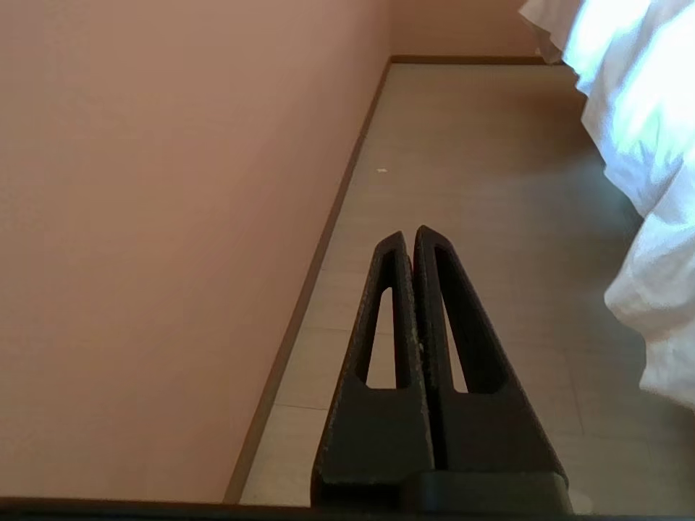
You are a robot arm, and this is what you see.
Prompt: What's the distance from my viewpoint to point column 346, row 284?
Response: 113.4 centimetres.

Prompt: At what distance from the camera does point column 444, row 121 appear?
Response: 187.3 centimetres.

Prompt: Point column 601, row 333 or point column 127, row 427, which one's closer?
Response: Point column 127, row 427.

